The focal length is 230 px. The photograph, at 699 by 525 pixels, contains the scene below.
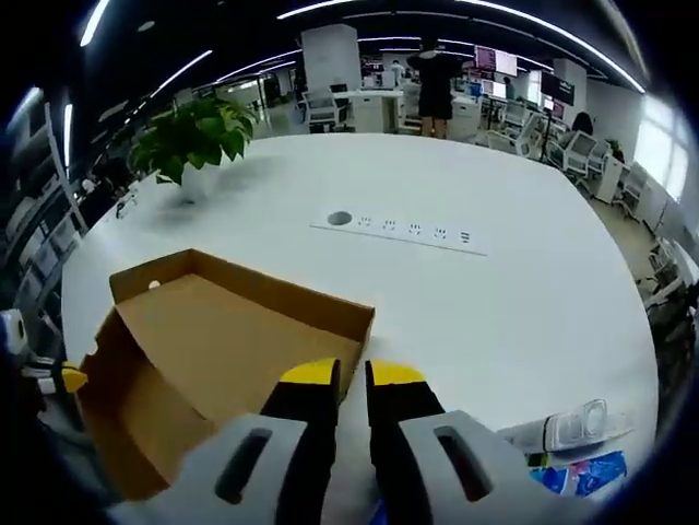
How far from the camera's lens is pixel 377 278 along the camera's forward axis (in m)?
0.29

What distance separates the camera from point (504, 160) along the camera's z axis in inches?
23.08

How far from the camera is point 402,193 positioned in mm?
446

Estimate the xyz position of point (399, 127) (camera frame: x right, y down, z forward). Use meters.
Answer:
(0.641, -1.727, 2.634)

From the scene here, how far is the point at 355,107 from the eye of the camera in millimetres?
2520

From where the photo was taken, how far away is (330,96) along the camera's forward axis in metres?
2.55

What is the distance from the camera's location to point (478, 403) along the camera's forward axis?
0.17m

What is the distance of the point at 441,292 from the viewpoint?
268 millimetres

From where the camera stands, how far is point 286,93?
4443mm

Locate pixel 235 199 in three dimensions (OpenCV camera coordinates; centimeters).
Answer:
(-28.6, -14.6, 50.7)

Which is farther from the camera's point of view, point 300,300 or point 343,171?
point 343,171

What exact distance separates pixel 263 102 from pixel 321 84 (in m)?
1.55

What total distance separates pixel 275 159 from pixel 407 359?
2.348ft

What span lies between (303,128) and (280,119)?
95.0 centimetres

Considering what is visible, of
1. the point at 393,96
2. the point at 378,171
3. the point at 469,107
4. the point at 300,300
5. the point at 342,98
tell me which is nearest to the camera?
the point at 300,300

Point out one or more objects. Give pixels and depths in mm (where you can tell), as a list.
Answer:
- potted plant (191, 137): 401 mm
- wipes pack (579, 477)

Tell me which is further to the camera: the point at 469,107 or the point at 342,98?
the point at 342,98

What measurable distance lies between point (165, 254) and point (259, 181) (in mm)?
315
